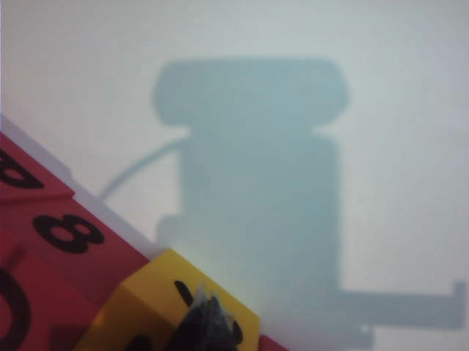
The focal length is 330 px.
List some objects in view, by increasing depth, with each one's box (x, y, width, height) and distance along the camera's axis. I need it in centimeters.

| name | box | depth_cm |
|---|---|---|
| yellow block | [74, 250, 185, 101] | 9.4 |
| red block | [0, 230, 98, 121] | 9.4 |
| red block | [0, 199, 148, 107] | 11.2 |
| red block | [0, 133, 74, 71] | 12.7 |

